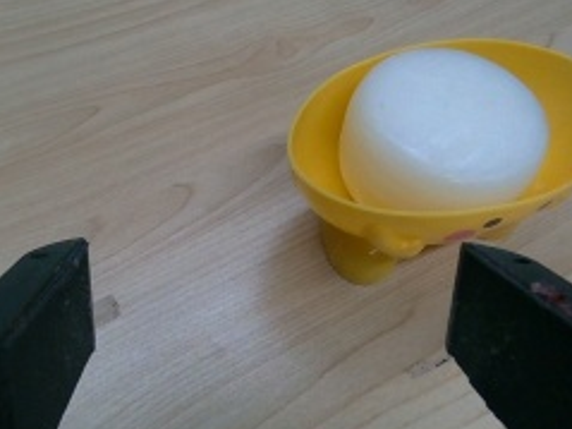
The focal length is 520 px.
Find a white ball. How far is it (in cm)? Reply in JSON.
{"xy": [443, 135], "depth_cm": 16.2}
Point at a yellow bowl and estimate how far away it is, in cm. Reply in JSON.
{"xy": [374, 238], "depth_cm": 17.0}
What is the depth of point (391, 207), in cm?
16.9
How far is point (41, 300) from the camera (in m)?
0.08
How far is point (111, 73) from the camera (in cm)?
26.3
